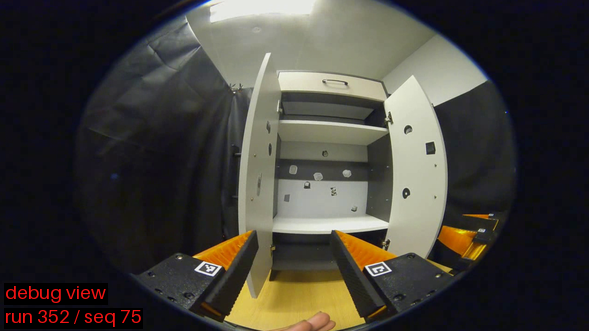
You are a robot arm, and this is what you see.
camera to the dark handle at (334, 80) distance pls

21.1in

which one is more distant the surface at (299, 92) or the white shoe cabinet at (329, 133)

the white shoe cabinet at (329, 133)

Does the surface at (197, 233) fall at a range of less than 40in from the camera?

yes

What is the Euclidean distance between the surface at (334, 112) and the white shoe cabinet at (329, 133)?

8.3in

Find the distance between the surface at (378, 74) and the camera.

67.3in

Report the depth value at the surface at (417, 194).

13.1in

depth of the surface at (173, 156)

19.0in

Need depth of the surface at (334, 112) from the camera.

29.8in

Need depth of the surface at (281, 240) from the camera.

29.7in

